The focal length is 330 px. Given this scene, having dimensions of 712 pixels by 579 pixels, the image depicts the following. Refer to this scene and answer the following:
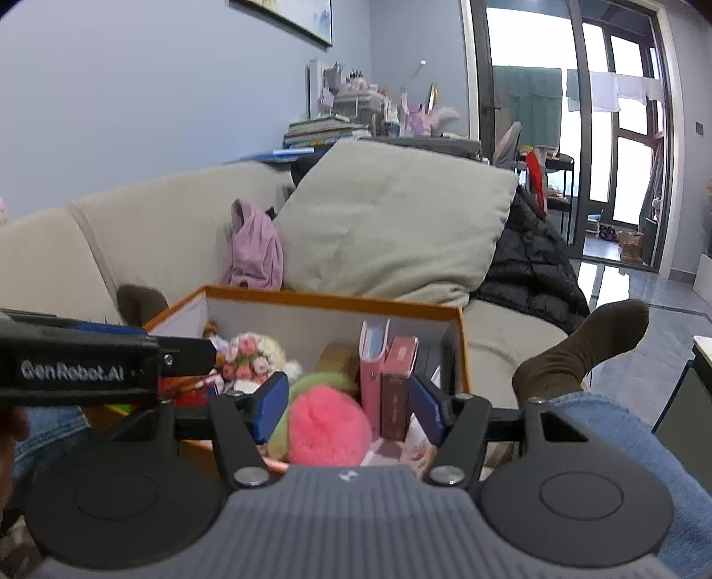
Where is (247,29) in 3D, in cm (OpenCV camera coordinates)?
(-37.3, -96.9, 84.8)

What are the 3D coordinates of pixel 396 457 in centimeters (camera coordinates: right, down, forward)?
(4.3, 14.8, 28.8)

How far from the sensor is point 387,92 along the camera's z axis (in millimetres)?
1792

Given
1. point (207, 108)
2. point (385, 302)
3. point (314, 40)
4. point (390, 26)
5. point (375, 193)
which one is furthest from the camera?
point (390, 26)

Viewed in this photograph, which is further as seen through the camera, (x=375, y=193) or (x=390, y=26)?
(x=390, y=26)

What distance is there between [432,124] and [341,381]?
2189 millimetres

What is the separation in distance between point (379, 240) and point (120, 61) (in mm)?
768

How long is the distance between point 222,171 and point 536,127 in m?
2.969

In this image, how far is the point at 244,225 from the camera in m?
0.622

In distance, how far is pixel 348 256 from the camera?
1.824ft

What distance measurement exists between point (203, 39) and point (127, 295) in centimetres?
84.3

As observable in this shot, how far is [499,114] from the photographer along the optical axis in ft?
6.568

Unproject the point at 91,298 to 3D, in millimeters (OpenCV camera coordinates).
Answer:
(-378, -3, 373)

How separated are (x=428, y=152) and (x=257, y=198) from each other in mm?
417

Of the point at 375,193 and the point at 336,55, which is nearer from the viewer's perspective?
the point at 375,193

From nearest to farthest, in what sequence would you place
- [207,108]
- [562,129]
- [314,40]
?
1. [207,108]
2. [314,40]
3. [562,129]

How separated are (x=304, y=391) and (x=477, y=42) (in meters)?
2.569

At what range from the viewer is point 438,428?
84 mm

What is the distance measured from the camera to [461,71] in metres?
1.814

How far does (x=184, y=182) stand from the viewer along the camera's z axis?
59.6cm

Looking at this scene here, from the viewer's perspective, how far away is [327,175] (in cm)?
67.4

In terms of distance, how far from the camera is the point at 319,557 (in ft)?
0.124

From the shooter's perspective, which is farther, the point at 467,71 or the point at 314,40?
the point at 467,71
